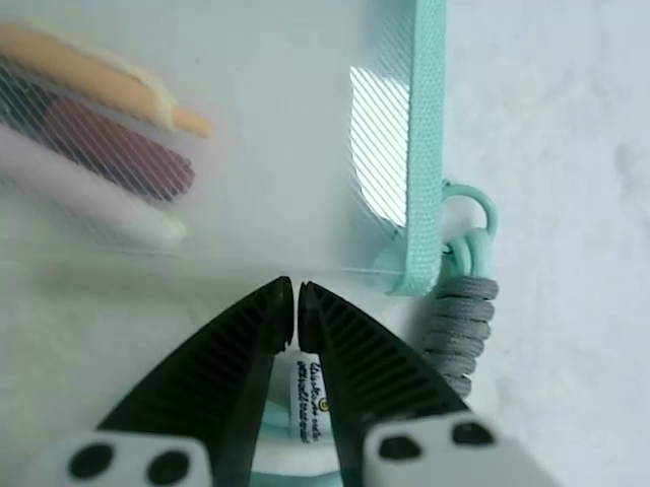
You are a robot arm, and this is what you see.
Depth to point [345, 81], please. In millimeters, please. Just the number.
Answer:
178
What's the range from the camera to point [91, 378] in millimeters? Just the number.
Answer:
154
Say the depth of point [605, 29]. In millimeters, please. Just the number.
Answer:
204
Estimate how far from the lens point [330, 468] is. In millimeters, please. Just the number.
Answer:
151
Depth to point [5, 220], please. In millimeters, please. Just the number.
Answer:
154
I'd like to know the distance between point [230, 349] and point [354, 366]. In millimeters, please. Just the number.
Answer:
29
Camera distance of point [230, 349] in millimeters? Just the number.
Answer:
105
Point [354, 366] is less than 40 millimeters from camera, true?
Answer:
nope
